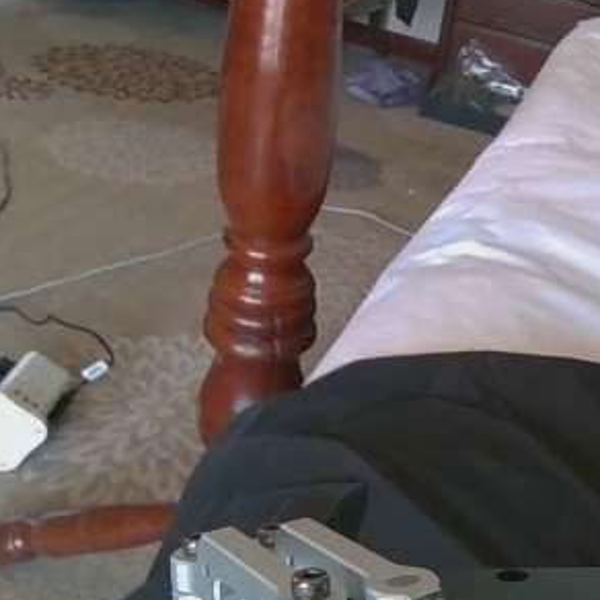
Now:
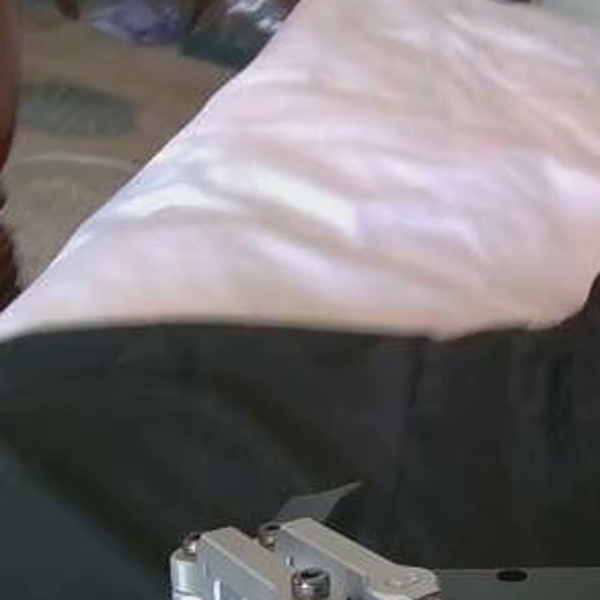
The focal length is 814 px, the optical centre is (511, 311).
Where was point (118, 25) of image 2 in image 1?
[366, 90]
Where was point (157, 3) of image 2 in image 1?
[400, 69]
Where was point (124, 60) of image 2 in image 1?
[371, 121]
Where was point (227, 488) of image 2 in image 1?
[545, 506]
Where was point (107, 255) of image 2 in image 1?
[418, 298]
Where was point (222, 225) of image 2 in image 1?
[509, 274]
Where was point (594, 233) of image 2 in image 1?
out of view
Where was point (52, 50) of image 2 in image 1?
hidden
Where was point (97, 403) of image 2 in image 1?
[433, 424]
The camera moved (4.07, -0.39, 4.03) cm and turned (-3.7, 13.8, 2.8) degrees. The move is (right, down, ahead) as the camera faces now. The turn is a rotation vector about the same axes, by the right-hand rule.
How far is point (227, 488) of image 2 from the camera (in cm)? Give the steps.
In image 1: (545, 506)
Lens distortion: small
With the camera's turn undone = (545, 506) rotated by (3.7, -13.8, -2.8) degrees = (356, 457)
Disparity in x = 356 - 227 = 129 px
Pixels from centre = 356 - 511 = -155 px
Depth = (focal length · move right - pixels from centre · move ahead) / disparity = (814 · 4.07 - (-155) · 4.03) / 129 = (3312.98 - (-624.65)) / 129 = 3937.63 / 129 = 30.5 cm
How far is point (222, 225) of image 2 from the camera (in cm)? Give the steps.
In image 1: (509, 274)
Lens distortion: small
With the camera's turn undone = (509, 274) rotated by (3.7, -13.8, -2.8) degrees = (305, 224)
Disparity in x = 305 - 222 = 83 px
Pixels from centre = 305 - 511 = -206 px
Depth = (focal length · move right - pixels from centre · move ahead) / disparity = (814 · 4.07 - (-206) · 4.03) / 83 = (3312.98 - (-830.18)) / 83 = 4143.16 / 83 = 49.9 cm
